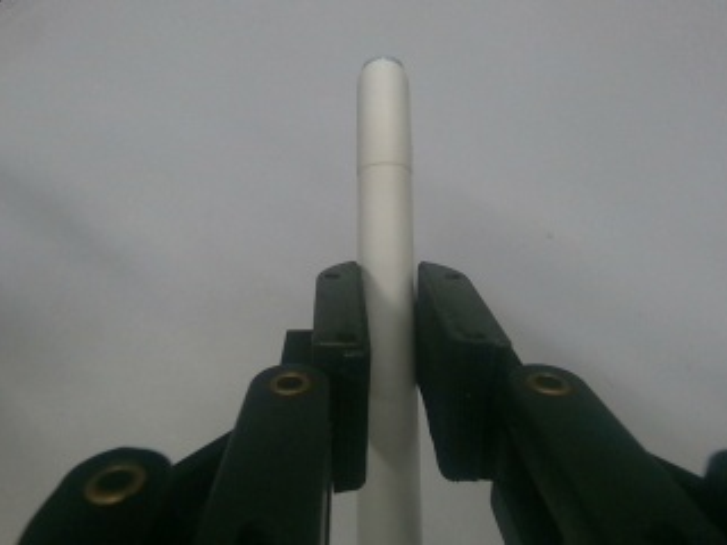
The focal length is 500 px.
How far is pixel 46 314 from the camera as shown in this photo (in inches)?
8.09

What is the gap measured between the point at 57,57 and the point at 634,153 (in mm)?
305

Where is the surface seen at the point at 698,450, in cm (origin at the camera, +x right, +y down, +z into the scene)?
(11.1, 5.9, 17.0)

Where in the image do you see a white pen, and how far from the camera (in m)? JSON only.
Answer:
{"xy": [387, 228], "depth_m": 0.090}

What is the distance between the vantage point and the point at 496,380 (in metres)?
0.074

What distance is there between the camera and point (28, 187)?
0.771 ft

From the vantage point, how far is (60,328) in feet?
0.664

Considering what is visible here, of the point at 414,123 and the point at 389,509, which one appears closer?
the point at 389,509

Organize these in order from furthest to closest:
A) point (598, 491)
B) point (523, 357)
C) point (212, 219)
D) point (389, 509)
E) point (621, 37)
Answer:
point (621, 37) > point (212, 219) > point (523, 357) > point (389, 509) > point (598, 491)

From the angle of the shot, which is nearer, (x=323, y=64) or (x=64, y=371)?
(x=64, y=371)

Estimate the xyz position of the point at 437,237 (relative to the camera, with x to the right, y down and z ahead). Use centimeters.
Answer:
(3.0, -1.5, 20.9)

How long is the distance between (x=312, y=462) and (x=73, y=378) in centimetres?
18.3

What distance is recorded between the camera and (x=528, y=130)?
0.229 meters

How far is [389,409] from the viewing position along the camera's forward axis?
8.6 centimetres

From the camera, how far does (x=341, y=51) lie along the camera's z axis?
0.844 ft

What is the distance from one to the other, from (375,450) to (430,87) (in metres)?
0.202

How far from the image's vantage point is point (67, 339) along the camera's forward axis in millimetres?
200

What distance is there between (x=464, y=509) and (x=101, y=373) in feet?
0.483
